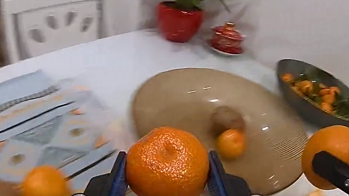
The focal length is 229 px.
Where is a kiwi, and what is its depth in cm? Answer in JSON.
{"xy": [227, 119], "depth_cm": 35.6}
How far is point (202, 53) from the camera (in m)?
0.678
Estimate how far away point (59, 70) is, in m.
0.486
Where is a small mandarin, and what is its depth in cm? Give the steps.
Position in the image: (231, 143)
Endpoints: (231, 128), (231, 160)
Size in the image = 160 - 128 = 32 px
Actual size ~ 4.8 cm
Distance = focal length * actual size / size in the image = 229 * 4.8 / 32 = 34.4 cm
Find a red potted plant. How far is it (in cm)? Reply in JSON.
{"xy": [179, 25], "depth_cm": 66.5}
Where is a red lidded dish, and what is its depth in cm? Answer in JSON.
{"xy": [227, 38], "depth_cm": 63.4}
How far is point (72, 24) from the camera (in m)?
0.659
